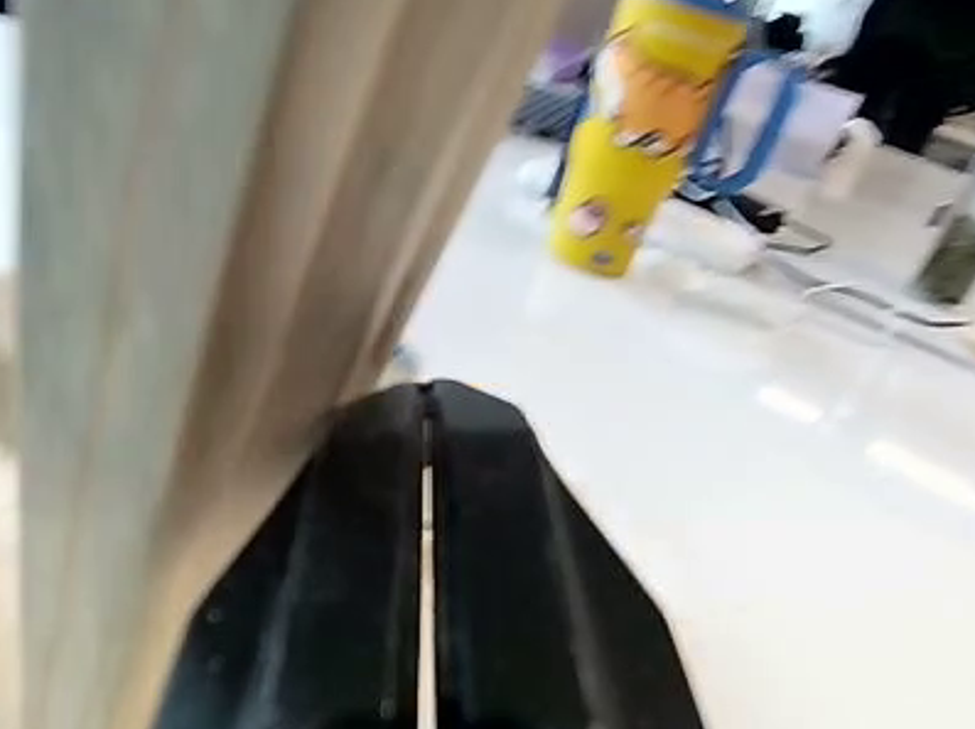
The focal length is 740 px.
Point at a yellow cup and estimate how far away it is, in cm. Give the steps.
Position in the image: (674, 42)
Endpoints: (587, 106), (690, 152)
Span in the image = sqrt((690 - 587)**2 + (152 - 106)**2) = 113 px
Real span ~ 8.0 cm
Distance = focal length * real span / span in the image = 740 * 8.0 / 113 = 52.4 cm
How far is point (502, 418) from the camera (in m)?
0.084
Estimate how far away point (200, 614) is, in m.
0.064
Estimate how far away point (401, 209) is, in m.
0.076
